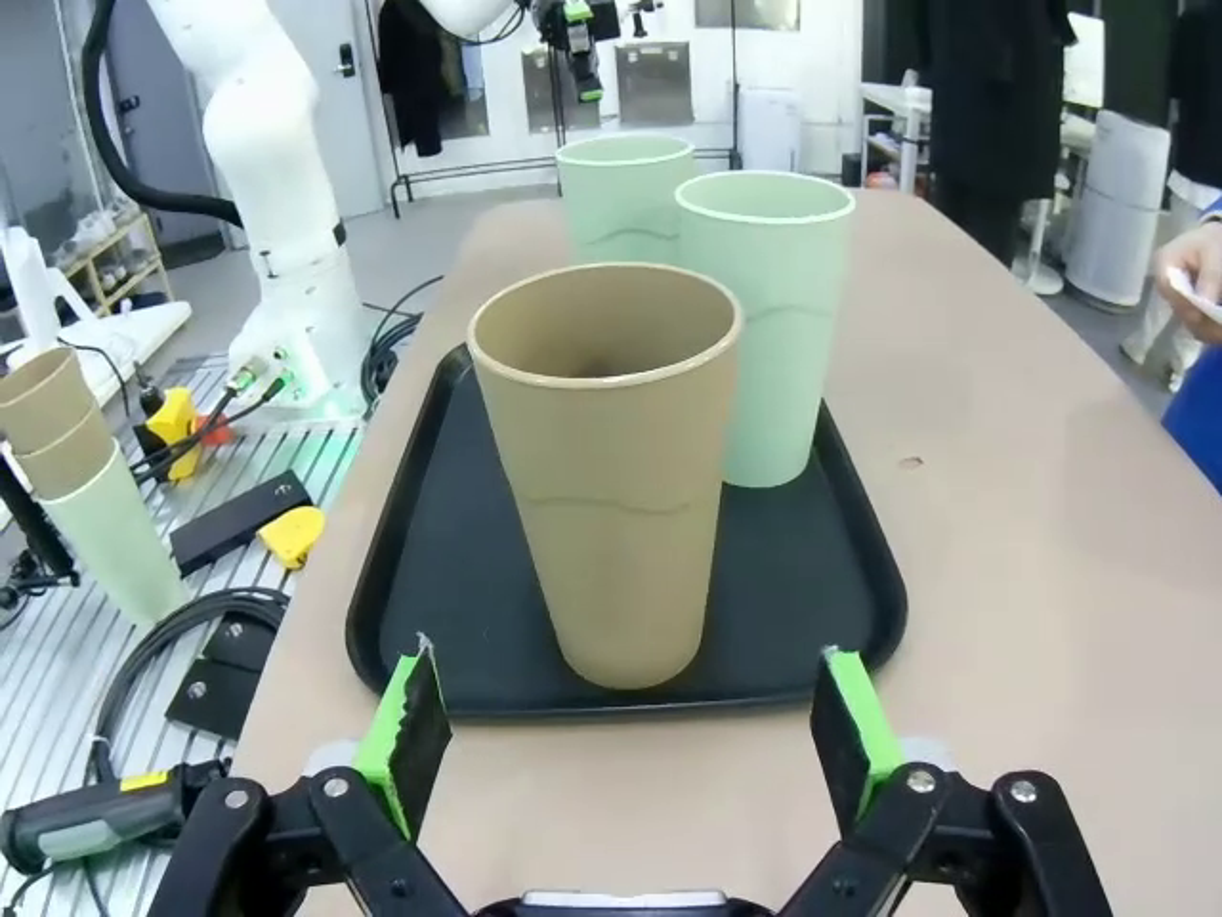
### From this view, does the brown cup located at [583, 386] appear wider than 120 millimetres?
no

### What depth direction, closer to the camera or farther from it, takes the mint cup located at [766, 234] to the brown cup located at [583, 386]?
closer

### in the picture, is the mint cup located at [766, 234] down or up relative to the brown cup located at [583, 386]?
up

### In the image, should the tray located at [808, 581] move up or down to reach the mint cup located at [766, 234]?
up

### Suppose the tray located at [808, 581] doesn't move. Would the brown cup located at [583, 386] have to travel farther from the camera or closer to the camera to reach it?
farther

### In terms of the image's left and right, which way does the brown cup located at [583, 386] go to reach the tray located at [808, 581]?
right

